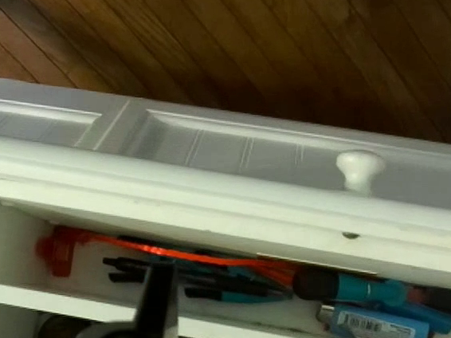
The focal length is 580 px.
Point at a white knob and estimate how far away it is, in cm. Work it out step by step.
Location: (360, 169)
Edge pixels: (352, 192), (364, 151)
Apparent span = sqrt((364 - 352)^2 + (192 - 151)^2) = 43 px
True span: about 2.5 cm
Depth = focal length * true span / apparent span = 580 * 2.5 / 43 = 33.7 cm
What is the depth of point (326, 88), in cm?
120.2
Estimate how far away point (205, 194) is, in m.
0.330
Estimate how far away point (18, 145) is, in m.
0.332
